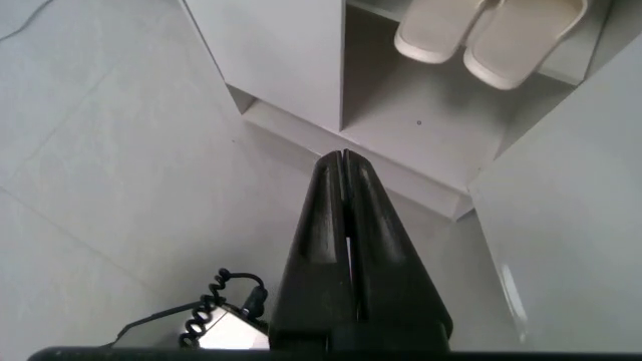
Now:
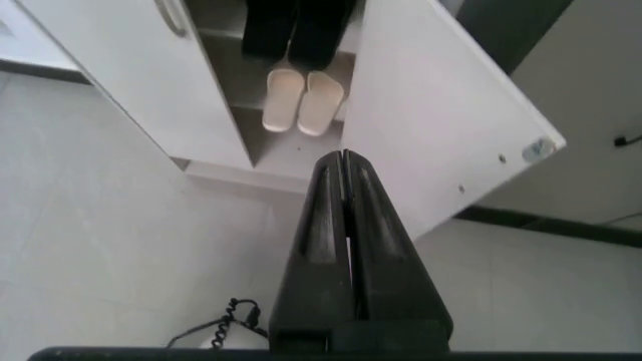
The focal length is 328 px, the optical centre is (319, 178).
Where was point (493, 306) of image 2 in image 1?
out of view
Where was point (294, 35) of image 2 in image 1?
out of view
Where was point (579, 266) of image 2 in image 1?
out of view
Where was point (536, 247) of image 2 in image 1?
out of view
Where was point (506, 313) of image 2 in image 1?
out of view
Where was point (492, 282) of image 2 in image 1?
out of view
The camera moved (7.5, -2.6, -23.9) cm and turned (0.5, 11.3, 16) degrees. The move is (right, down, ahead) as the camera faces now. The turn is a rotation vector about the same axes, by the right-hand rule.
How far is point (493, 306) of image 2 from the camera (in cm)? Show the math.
In image 1: out of view, so can't triangulate
Estimated depth ≈ 104.3 cm
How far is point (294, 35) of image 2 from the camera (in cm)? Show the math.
In image 1: out of view, so can't triangulate
Estimated depth ≈ 56.9 cm
